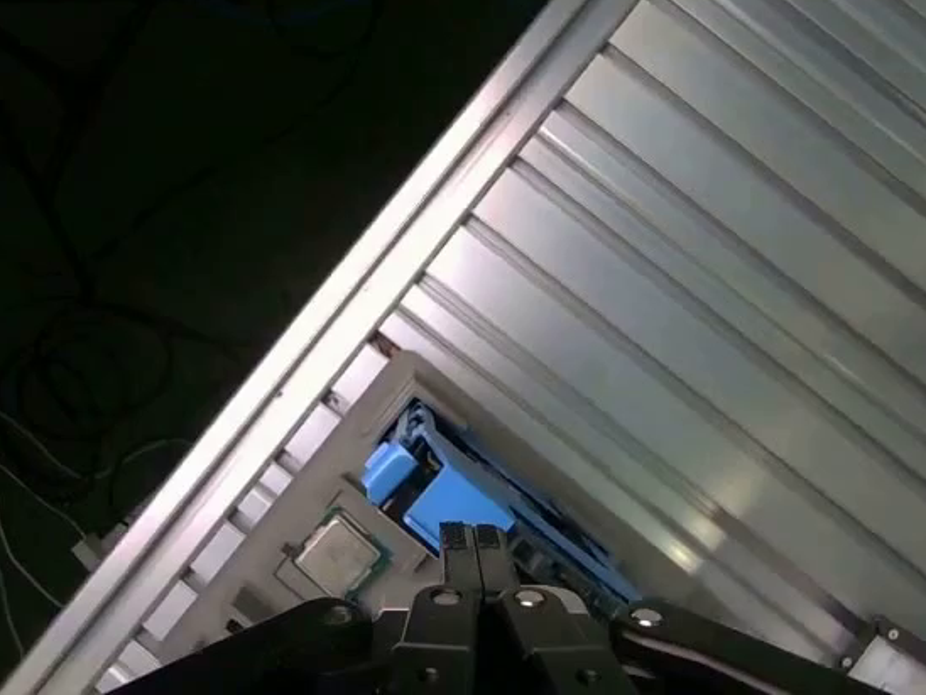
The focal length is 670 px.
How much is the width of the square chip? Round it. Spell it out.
Four centimetres
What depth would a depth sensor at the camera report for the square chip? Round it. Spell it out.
Thirty-three centimetres
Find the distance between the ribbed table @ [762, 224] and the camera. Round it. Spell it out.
Thirty-six centimetres
